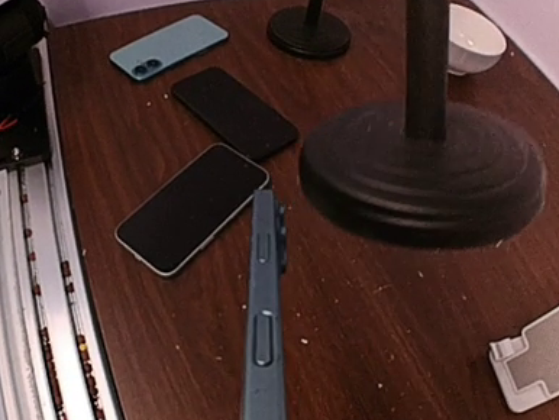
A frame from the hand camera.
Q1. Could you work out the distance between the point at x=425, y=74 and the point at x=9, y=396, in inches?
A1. About 14.2 in

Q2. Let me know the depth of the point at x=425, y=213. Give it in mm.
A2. About 179 mm

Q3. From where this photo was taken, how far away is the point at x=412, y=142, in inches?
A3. About 8.3 in

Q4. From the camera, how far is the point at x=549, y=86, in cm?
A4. About 67.6 cm

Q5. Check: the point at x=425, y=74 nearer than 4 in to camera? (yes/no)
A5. No

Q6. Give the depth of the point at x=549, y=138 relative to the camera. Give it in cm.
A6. About 59.9 cm

